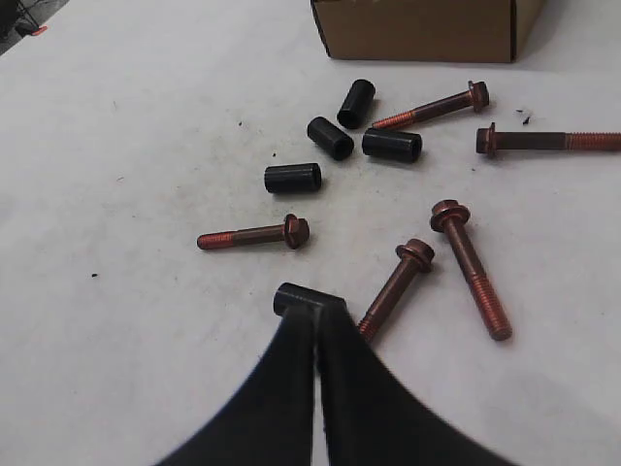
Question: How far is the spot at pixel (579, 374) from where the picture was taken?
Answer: 18.5 cm

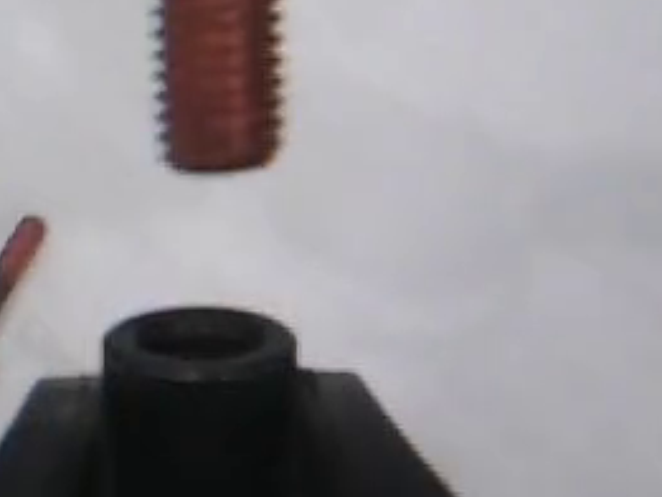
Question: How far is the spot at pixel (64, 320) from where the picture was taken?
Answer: 40.0 cm

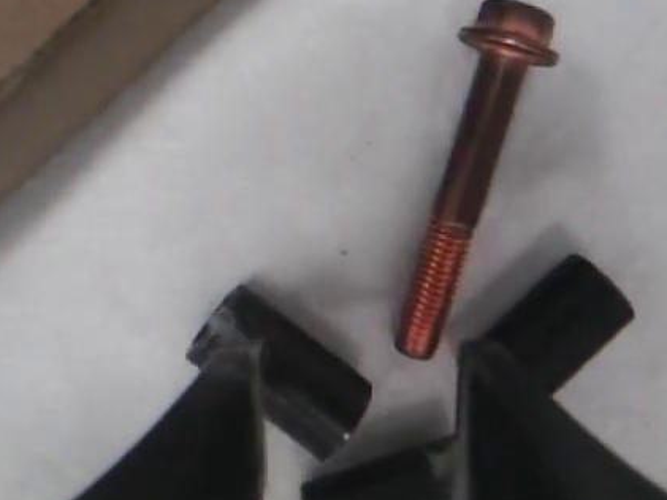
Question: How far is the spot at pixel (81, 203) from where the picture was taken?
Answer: 15.2 cm

